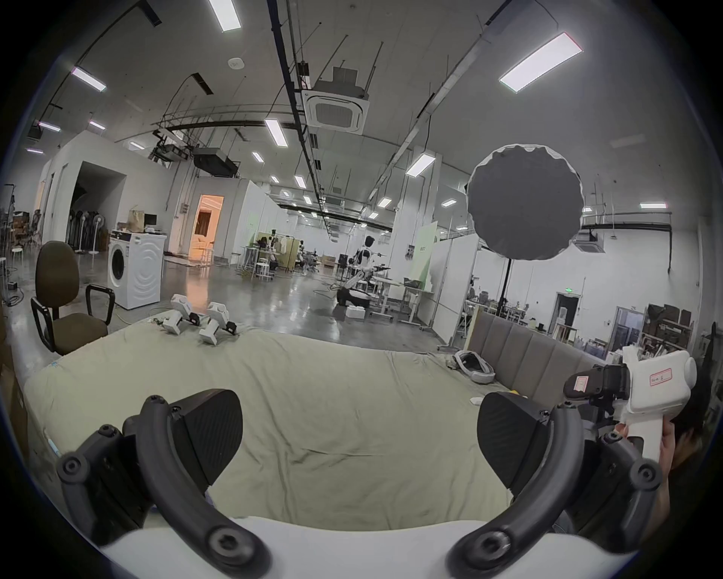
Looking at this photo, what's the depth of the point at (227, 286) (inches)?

149.6 inches

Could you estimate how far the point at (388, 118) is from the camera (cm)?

447.3 centimeters

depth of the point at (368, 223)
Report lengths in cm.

736.0 centimeters

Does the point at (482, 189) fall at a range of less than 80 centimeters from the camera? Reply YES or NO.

NO

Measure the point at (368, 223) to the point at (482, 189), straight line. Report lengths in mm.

6512 millimeters

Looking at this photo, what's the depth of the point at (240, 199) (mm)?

5876 millimeters

